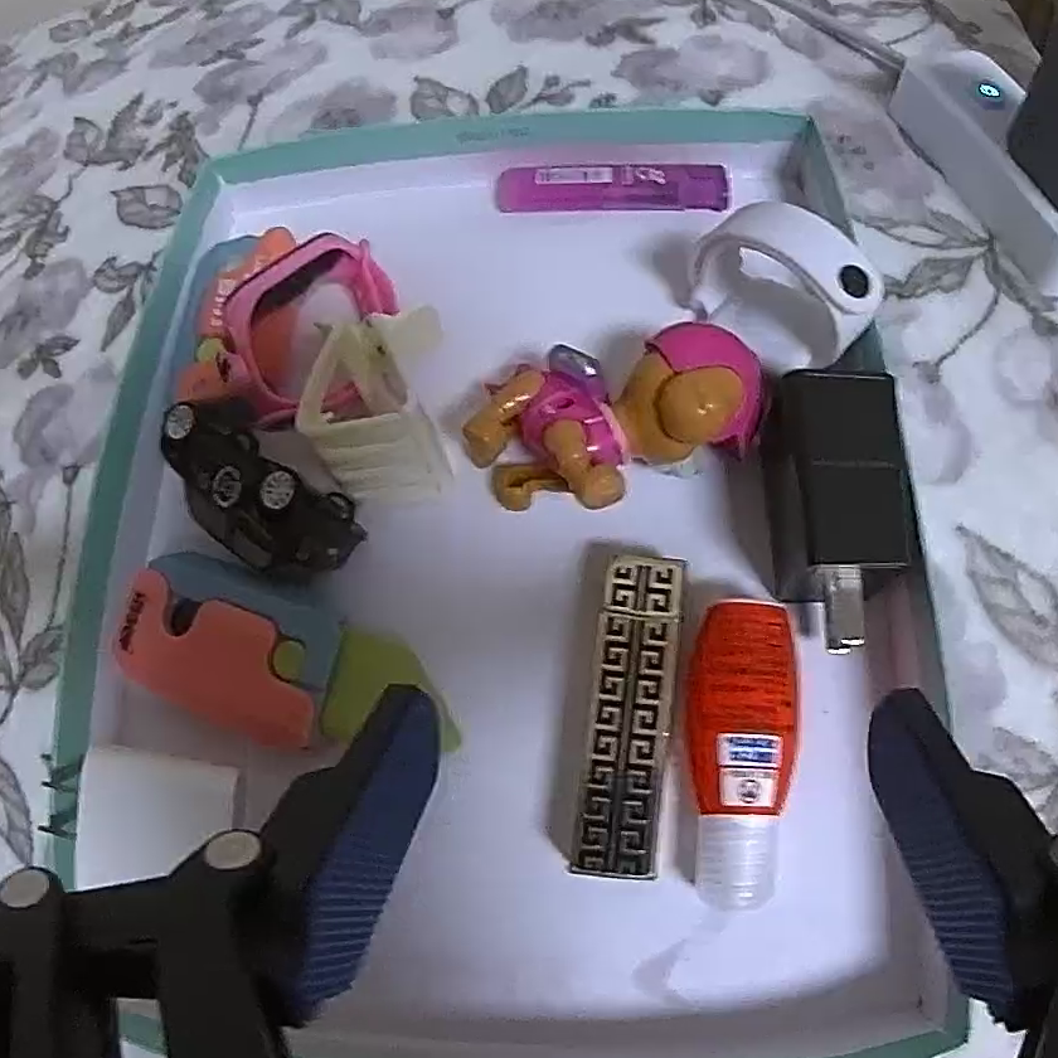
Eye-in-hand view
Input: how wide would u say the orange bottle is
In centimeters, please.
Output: Roughly 2.5cm
